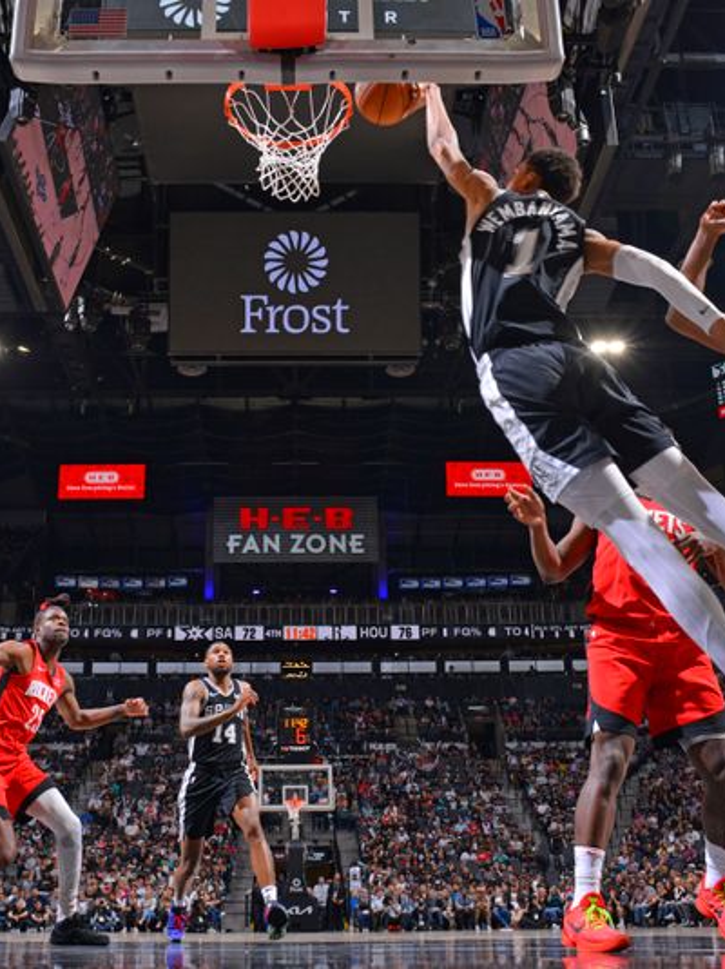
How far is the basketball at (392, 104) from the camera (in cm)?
523.8
